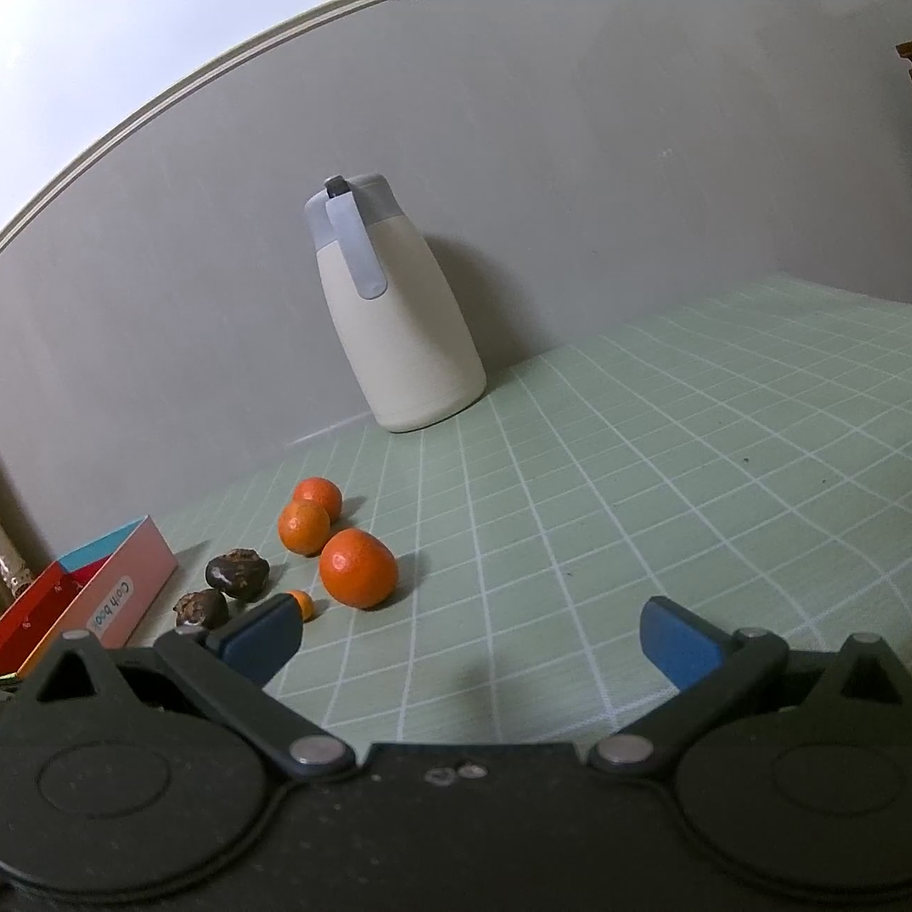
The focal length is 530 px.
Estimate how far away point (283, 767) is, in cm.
5.3
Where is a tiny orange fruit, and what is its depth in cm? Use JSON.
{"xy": [324, 492], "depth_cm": 40.1}
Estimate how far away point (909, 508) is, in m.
0.169
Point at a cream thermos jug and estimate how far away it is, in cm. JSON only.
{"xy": [394, 311], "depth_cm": 49.5}
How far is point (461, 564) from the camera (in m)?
0.292
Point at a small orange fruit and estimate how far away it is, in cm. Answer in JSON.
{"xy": [355, 565], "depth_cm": 26.6}
